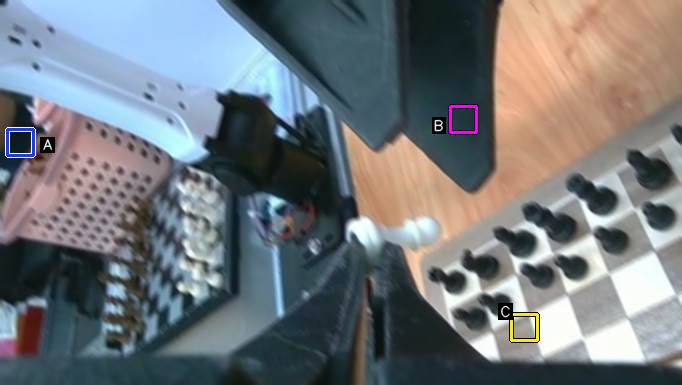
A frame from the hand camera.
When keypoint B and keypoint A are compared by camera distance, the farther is keypoint A.
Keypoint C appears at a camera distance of 377 mm.
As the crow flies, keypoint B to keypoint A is 1627 mm.
